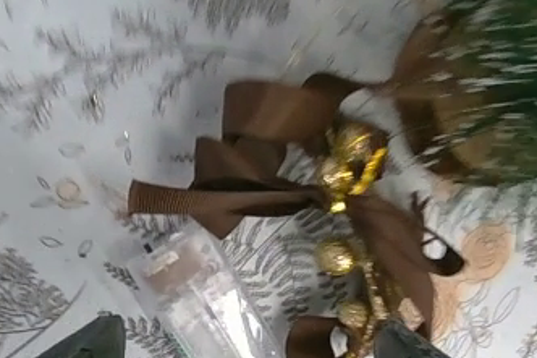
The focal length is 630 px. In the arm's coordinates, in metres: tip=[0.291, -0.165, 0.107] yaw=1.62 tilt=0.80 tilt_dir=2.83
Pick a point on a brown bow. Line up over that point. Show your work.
Brown bow: at (269, 115)
Where the gripper would land: (170, 278)
Error right in the picture ≈ 0.028 m
Error up in the picture ≈ 0.056 m
Picture right, in the arm's axes = (cos(yaw), sin(yaw)) = (cos(1.62), sin(1.62)) = (-0.049, 0.999)
Picture up, in the arm's axes = (-sin(yaw), cos(yaw)) = (-0.999, -0.049)
Move = error right × picture right + error up × picture up = 0.028 × (-0.049, 0.999) + 0.056 × (-0.999, -0.049) = (-0.057, 0.025) m
New position = tip + move = (0.291, -0.165) + (-0.057, 0.025) = (0.234, -0.140) m
Distance to move = √((-0.057)² + 0.025²) = 0.062 m
Lined up already (within 0.02 m)? 0.062 ≥ 0.02, so no
